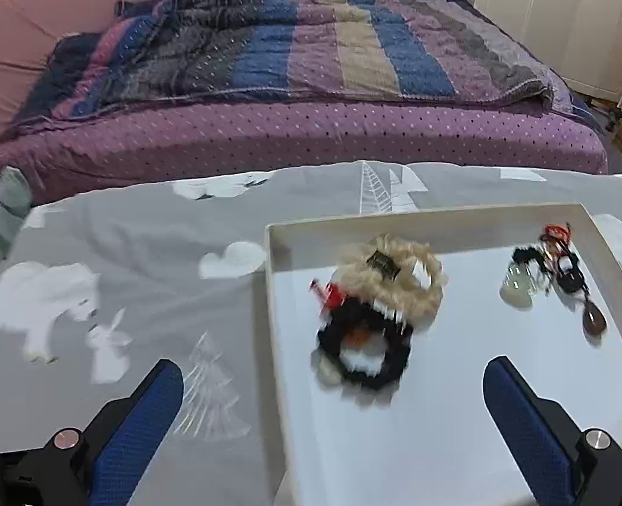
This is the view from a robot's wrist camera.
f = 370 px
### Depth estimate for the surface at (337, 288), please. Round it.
roughly 28 centimeters

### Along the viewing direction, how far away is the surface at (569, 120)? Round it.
roughly 94 centimeters

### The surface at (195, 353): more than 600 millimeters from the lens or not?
no

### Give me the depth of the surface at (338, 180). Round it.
roughly 37 centimeters

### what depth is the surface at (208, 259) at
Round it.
roughly 31 centimeters

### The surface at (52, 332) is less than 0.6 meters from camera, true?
yes

